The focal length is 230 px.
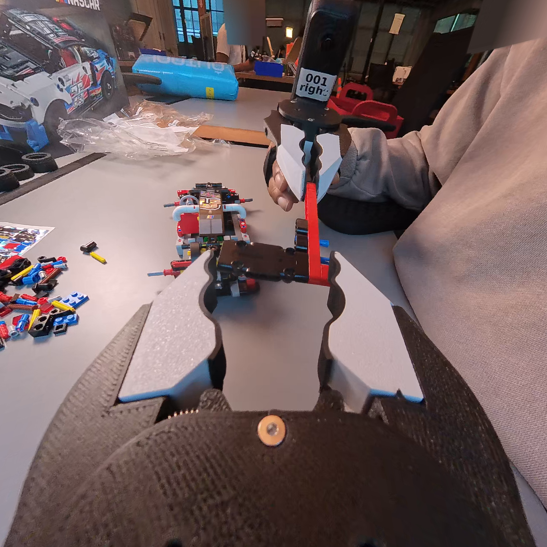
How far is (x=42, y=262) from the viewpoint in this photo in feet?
0.806

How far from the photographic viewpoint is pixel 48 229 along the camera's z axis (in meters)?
0.297

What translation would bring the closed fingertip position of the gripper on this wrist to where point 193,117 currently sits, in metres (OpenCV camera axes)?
(-0.205, -0.386, 0.437)

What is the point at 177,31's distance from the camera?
4.648 metres

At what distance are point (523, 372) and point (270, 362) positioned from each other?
17.5 centimetres

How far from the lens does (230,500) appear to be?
0.041 meters

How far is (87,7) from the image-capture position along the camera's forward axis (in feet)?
1.476

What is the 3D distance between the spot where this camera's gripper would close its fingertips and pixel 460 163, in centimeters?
25.8

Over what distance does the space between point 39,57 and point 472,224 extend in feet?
2.318

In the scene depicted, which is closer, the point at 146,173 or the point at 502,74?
the point at 502,74

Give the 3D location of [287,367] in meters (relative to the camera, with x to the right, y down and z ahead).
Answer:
(0.011, 0.078, 0.190)

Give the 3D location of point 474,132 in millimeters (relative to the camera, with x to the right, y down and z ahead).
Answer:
(245, -172, 280)

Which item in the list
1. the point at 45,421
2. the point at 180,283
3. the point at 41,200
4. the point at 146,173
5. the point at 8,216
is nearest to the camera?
the point at 180,283

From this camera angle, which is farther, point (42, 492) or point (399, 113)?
point (399, 113)

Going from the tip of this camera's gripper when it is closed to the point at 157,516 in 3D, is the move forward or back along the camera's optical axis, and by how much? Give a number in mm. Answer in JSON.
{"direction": "back", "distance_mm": 114}

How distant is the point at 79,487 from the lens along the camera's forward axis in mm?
45

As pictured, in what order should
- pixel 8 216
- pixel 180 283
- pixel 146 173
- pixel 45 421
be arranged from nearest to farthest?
1. pixel 180 283
2. pixel 45 421
3. pixel 8 216
4. pixel 146 173

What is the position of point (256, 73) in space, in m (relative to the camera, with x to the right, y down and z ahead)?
(-0.172, -1.991, 2.286)

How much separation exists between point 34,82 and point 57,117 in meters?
0.056

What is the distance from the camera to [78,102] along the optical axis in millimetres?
477

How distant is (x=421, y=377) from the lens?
2.56 inches

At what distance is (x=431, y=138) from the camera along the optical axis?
1.082 feet

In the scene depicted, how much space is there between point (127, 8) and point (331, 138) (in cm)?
716.9

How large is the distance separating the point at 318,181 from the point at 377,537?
0.205 meters

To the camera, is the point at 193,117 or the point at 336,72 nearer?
the point at 336,72

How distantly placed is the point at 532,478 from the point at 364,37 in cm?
732.0

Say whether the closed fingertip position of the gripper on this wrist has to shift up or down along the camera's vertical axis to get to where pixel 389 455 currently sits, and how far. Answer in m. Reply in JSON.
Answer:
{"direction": "down", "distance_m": 0.051}
